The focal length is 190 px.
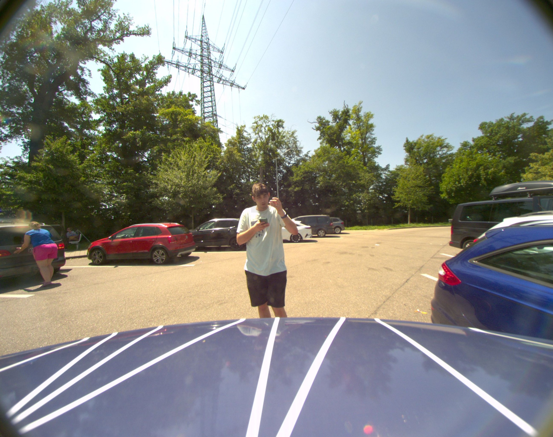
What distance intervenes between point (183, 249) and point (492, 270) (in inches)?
305

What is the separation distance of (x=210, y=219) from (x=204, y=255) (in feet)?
44.9

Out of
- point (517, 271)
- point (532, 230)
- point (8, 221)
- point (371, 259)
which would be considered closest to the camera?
point (517, 271)

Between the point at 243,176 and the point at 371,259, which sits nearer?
the point at 371,259

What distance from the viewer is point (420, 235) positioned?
14844 mm

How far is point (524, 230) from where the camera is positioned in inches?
129

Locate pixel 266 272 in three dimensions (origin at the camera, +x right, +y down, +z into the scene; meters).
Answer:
(-0.11, 0.54, 2.00)

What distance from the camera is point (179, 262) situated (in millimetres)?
7770

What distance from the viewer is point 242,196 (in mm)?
22764

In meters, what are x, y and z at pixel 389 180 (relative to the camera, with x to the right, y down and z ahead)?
(20.96, -7.45, 36.30)

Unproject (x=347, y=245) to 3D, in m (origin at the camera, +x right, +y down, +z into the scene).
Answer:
(4.08, 1.42, 11.28)

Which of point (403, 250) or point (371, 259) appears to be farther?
point (403, 250)

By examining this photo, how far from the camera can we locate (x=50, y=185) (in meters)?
11.1

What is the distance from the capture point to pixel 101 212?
18598 mm

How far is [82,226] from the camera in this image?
1988cm

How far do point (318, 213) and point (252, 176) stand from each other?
11.5 metres

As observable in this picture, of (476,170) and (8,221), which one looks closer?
(8,221)

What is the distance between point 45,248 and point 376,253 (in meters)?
11.0

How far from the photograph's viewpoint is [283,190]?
31884mm

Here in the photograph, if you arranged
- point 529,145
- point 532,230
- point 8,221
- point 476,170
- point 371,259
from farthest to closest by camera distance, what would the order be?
point 529,145 → point 476,170 → point 8,221 → point 371,259 → point 532,230

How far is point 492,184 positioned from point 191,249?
3406 cm

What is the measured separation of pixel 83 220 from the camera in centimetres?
1780

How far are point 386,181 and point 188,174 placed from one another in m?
33.2
